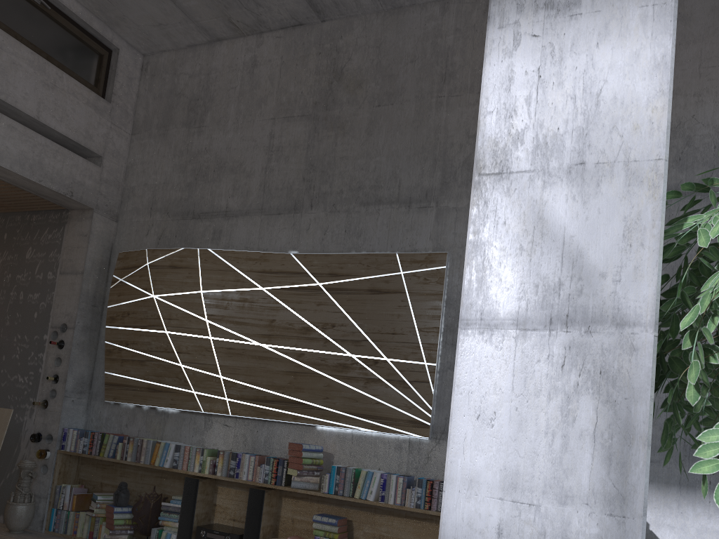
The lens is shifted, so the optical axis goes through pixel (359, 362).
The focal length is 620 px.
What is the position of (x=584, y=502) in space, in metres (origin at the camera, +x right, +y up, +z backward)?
(0.45, -0.28, -1.24)

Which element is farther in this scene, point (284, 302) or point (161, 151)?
point (161, 151)

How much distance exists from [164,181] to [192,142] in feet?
1.60

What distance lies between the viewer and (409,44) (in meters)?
5.46

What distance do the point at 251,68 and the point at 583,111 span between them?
18.3 ft

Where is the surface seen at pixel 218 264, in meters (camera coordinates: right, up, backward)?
(-1.30, 0.90, -5.69)

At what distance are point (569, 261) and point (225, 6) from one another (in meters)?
5.73

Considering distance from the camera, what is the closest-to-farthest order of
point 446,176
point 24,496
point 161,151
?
point 446,176, point 24,496, point 161,151

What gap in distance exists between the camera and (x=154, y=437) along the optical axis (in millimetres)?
5976

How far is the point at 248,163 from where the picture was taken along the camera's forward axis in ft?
19.6

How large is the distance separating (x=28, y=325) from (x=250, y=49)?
3.64 m

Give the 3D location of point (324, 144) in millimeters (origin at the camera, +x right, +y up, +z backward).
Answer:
(-326, 2001, -5668)

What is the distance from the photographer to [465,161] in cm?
509

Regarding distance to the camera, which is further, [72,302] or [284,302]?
[72,302]

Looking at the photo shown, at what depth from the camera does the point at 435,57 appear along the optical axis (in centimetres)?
533

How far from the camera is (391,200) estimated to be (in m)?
5.31

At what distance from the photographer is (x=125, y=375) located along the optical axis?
6049 millimetres

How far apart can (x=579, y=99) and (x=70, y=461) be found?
240 inches

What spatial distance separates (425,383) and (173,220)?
126 inches

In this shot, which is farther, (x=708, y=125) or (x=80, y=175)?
(x=80, y=175)

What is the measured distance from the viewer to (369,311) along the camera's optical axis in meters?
5.22

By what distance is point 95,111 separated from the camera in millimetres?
6227

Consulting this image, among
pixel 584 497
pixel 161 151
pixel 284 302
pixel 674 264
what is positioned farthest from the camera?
pixel 161 151
